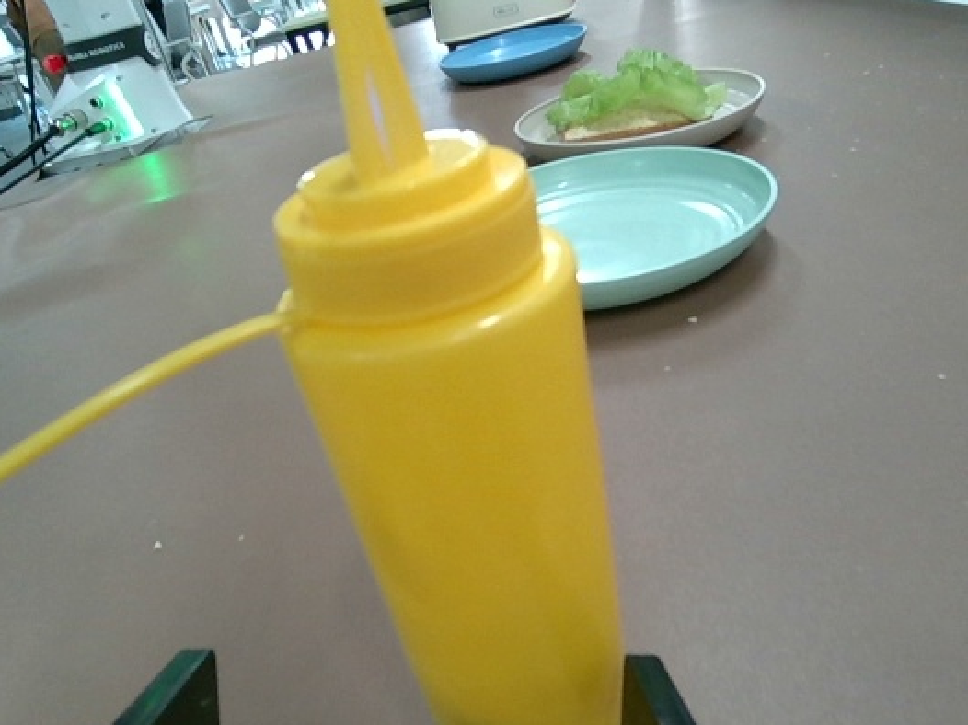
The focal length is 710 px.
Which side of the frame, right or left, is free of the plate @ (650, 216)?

left

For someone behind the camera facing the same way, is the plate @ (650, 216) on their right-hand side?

yes

